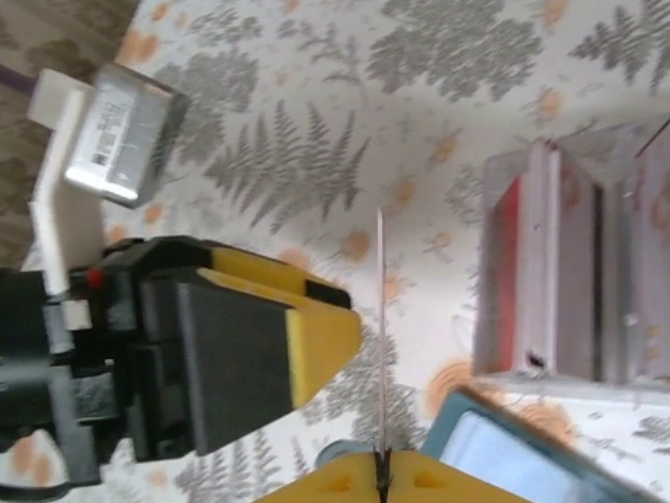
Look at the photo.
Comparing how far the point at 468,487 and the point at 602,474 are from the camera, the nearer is the point at 468,487.
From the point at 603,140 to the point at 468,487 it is 248 millimeters.
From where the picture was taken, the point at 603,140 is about 275 millimeters away.
